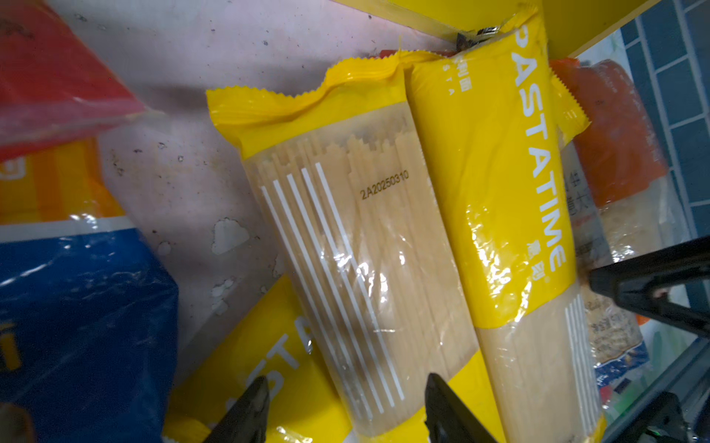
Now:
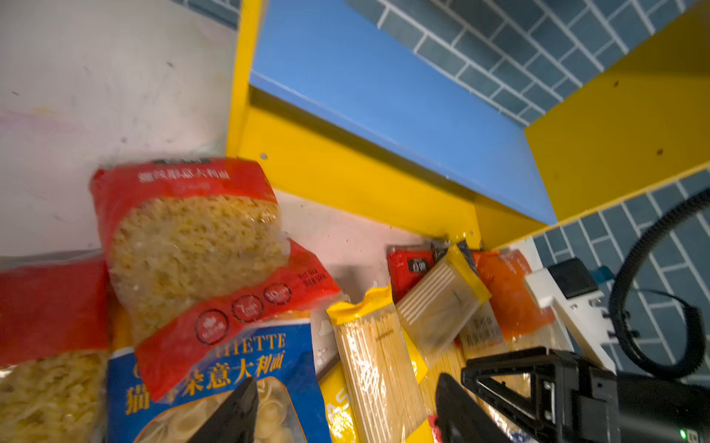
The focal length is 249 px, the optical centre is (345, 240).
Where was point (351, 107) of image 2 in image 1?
out of view
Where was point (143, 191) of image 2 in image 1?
out of view
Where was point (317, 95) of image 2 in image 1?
out of view
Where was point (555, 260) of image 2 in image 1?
[654, 83]
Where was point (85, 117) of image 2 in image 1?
out of view
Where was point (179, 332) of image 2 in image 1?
out of view
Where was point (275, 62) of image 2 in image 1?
out of view
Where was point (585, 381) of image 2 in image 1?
moved
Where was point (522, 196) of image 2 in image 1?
out of view
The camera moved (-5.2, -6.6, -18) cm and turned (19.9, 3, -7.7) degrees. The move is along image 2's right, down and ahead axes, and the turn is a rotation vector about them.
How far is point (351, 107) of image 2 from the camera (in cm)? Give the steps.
Same point in image 1: out of view, so can't triangulate
Depth ~ 25.8 cm
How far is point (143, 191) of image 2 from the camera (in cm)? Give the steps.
Same point in image 1: out of view, so can't triangulate
Depth ~ 21.4 cm
